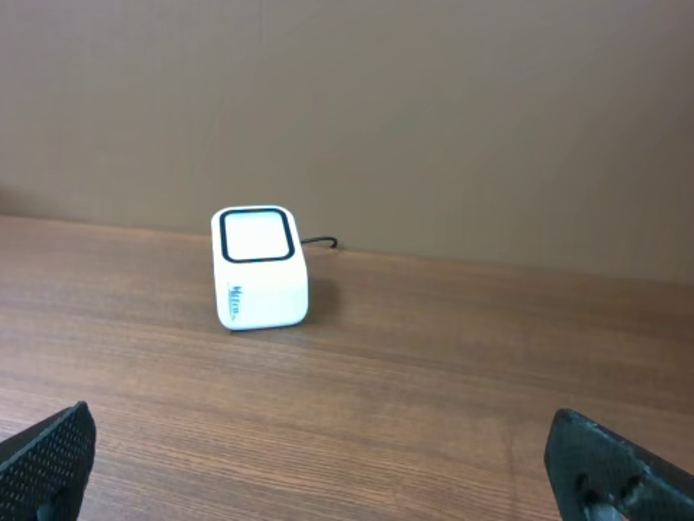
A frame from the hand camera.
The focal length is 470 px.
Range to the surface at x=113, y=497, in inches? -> Roughly 11 in from the viewpoint.
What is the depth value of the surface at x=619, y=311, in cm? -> Maybe 54 cm.
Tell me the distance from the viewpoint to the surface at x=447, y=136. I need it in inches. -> Approximately 23 in.
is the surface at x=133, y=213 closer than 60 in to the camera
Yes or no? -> Yes.
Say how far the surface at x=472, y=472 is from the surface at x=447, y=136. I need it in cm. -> Somewhere around 39 cm.
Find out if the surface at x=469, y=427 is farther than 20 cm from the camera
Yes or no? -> Yes.
